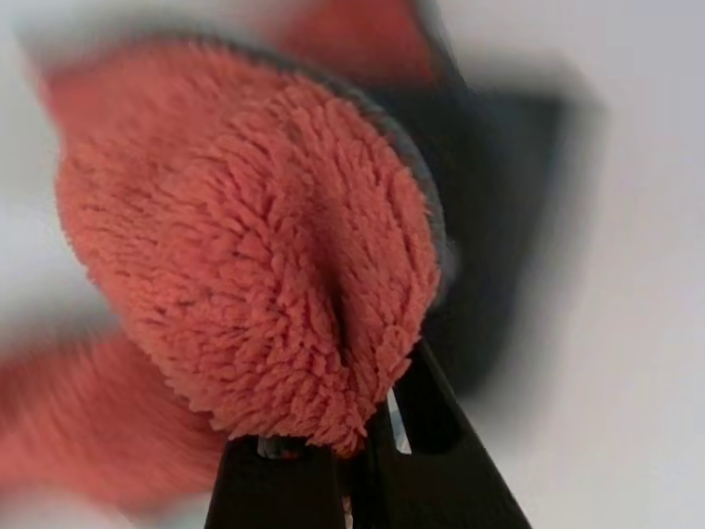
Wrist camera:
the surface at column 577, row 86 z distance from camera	0.164m
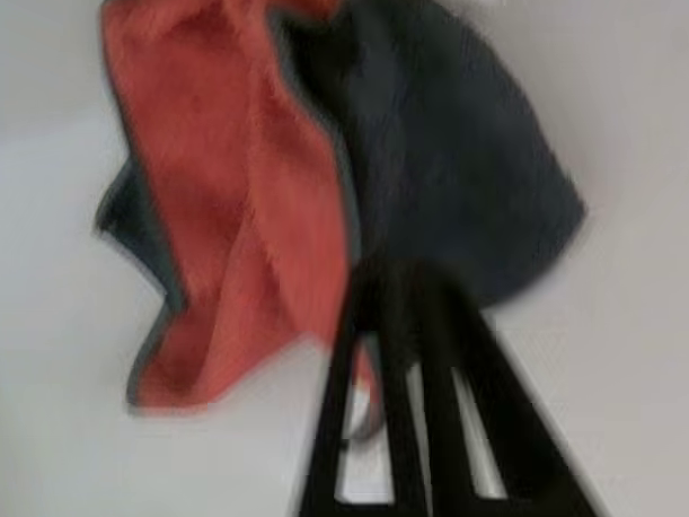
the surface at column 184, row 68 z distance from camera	0.233m
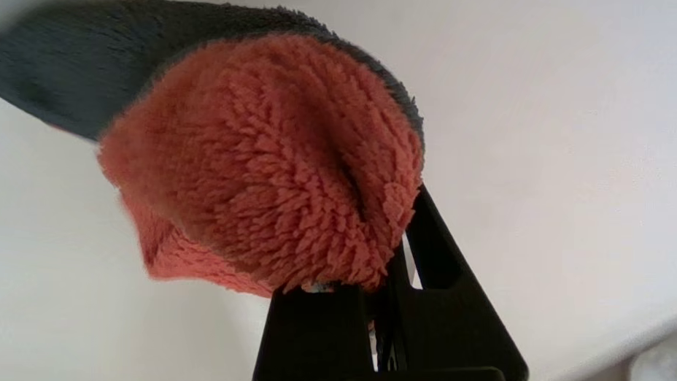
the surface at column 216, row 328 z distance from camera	0.305m
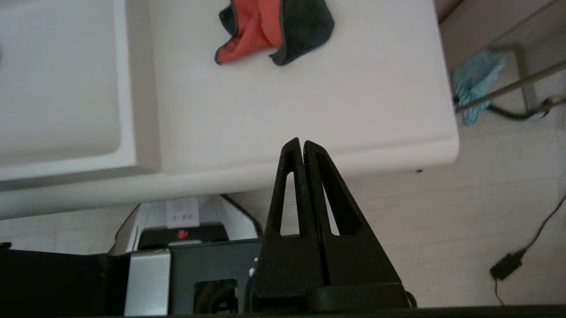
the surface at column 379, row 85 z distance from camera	0.367m
